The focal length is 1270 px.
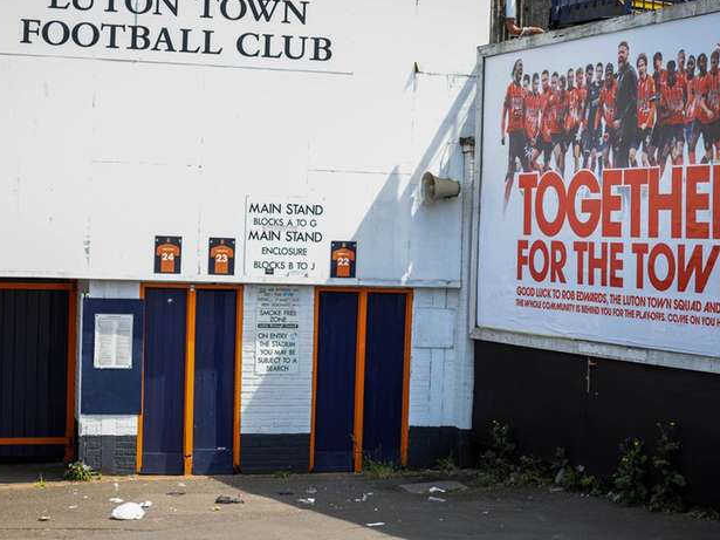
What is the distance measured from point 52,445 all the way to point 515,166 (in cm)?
710

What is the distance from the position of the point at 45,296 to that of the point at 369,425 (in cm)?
460

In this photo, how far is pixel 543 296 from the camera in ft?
50.3

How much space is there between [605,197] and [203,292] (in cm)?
508

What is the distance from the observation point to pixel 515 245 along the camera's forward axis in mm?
15799

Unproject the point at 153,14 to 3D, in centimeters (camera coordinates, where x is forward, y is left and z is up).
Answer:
(1558, 253, 314)

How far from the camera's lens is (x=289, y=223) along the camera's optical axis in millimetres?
15961

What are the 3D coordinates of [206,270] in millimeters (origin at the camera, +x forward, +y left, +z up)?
(15749, 1900, 0)

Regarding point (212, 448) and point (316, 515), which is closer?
point (316, 515)

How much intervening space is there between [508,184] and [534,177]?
0.50 metres

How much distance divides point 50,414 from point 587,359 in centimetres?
710

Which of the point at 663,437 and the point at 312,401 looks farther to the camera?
the point at 312,401

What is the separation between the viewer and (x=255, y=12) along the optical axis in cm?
1587

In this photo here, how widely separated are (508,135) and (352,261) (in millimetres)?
2519

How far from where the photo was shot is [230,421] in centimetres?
1596

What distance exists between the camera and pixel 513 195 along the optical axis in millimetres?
15869

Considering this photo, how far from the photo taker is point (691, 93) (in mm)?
13457

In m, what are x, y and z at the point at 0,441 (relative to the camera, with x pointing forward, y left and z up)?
(16.72, 4.74, -2.25)

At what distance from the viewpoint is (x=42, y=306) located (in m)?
16.8

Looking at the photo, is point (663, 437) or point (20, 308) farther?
point (20, 308)

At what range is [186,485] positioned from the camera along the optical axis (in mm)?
15246
